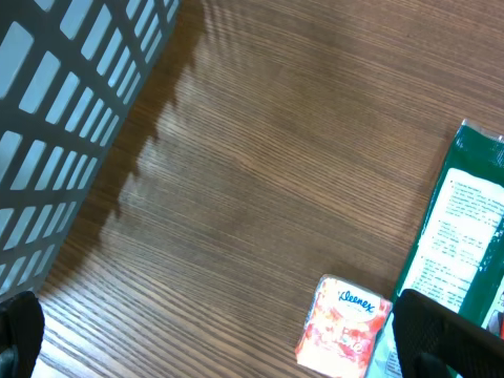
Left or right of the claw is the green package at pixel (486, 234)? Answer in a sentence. Horizontally, the green package at pixel (486, 234) is offset from the gripper to the right.
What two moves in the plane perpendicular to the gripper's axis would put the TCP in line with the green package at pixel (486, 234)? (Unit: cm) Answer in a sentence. To center the green package at pixel (486, 234) on the tool axis, the gripper moves 21.8 centimetres right and 8.2 centimetres down.
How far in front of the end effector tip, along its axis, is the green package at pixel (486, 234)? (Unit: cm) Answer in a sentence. The forward distance from the fingertips along the gripper's pointing direction to the green package at pixel (486, 234) is 16.2 centimetres.
